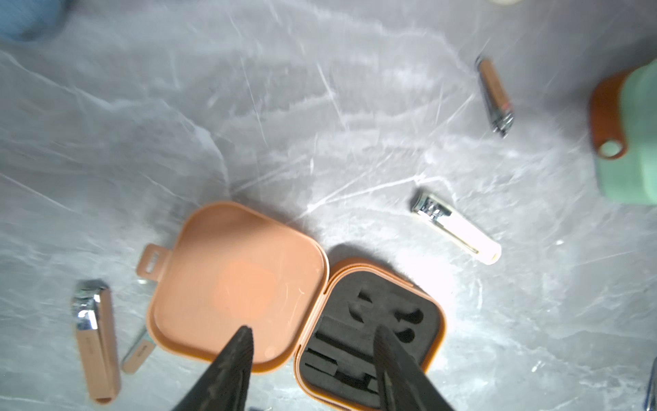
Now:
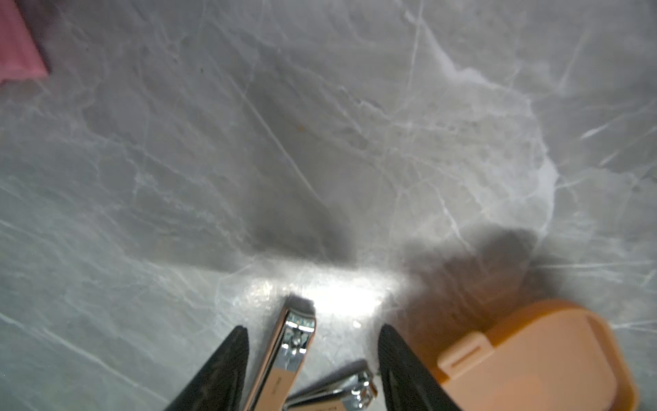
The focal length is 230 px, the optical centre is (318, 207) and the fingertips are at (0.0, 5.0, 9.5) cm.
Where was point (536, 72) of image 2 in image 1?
[157, 85]
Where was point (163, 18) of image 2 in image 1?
out of view
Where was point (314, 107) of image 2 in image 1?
[37, 159]
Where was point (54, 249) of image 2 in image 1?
out of view
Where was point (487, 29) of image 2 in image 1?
[116, 77]
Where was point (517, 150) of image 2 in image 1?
[175, 129]
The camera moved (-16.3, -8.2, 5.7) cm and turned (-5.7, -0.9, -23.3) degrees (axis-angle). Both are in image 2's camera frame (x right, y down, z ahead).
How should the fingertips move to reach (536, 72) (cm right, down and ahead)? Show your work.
Same point in image 1: (157, 85)
Lens distortion: small
Without the rotation = (157, 85) rotated by (5.7, 0.9, 23.3) degrees = (220, -2)
Shift in x = 220 - 536 = -316 px
Pixels from centre = 220 - 318 = -98 px
Depth = (focal length × move right - pixels from centre × move ahead) / shift = (230 × (-16.3) - (-98) × 5.7) / (-316) = (-3749 - (-558.6)) / (-316) = -3190.4 / (-316) = 10.1 cm
Right of the camera ≈ 9.7 cm
Down from the camera ≈ -5.6 cm
From the fingertips = (right, down, depth) - fingertips = (9.7, -5.6, 10.1) - (0.0, 5.0, 9.5) = (9.7, -10.6, 0.6) cm
Would the fingertips close on that exact spot? no
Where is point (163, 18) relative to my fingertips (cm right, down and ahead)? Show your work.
Same point in image 1: out of view, so can't triangulate
Estimated depth ≈ 9.4 cm
Right of the camera ≈ -6.3 cm
Down from the camera ≈ -7.2 cm
From the fingertips = (right, down, depth) - fingertips = (-6.3, -7.2, 9.4) - (0.0, 5.0, 9.5) = (-6.3, -12.2, -0.1) cm
Would the fingertips close on that exact spot? no
